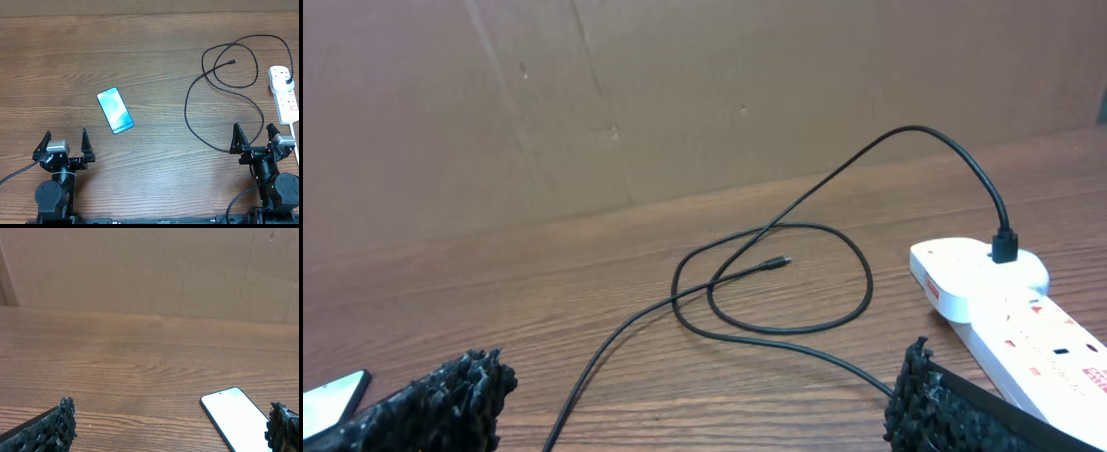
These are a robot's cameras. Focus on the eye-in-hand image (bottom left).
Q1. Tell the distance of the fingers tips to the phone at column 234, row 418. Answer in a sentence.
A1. The separation between the fingertips and the phone at column 234, row 418 measures 22.8 cm.

